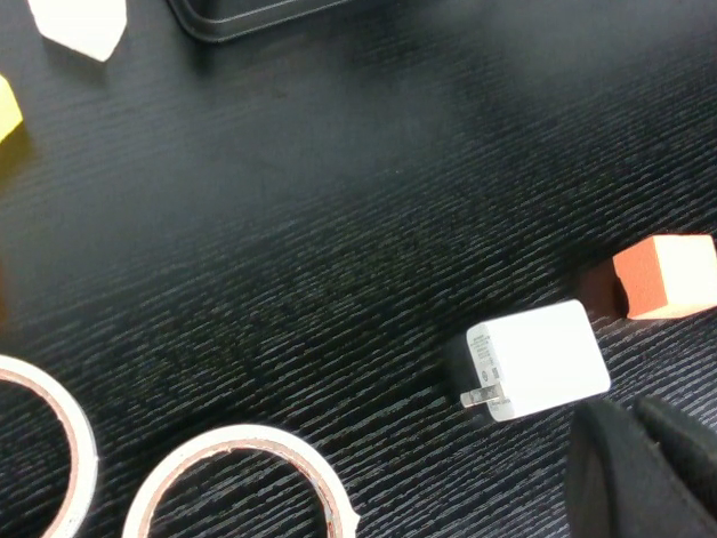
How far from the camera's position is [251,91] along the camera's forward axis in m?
0.37

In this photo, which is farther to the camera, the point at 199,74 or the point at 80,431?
the point at 199,74

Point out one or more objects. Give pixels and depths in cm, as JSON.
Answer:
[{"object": "white charger", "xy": [532, 361], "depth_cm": 32.3}]

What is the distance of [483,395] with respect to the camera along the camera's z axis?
12.61 inches

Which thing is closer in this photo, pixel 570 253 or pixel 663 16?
pixel 570 253

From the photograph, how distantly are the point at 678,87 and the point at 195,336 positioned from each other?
0.33 metres

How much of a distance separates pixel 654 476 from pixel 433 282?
271 mm

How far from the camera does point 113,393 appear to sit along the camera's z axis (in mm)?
305

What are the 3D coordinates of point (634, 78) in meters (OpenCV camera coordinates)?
(0.170, -0.117, 0.430)

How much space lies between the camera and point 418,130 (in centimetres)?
38.6

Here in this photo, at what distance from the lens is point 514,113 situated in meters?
0.40

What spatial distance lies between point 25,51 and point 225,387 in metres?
0.20

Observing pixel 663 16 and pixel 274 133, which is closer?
pixel 274 133

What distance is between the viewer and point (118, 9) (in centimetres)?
34.5

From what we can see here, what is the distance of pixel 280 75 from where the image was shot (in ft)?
1.24

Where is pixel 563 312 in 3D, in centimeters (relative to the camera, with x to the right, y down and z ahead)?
(9.9, 2.1, 33.5)

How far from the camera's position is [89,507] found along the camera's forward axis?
0.29m

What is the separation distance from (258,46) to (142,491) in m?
0.24
